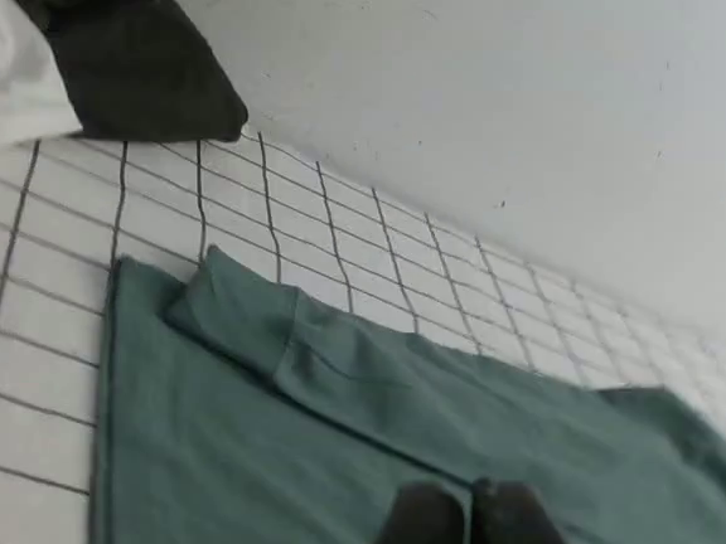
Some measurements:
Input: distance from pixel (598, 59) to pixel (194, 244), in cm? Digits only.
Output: 36.2
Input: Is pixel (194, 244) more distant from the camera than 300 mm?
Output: Yes.
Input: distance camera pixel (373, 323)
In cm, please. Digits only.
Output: 66.8
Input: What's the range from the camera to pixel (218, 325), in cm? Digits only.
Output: 55.8
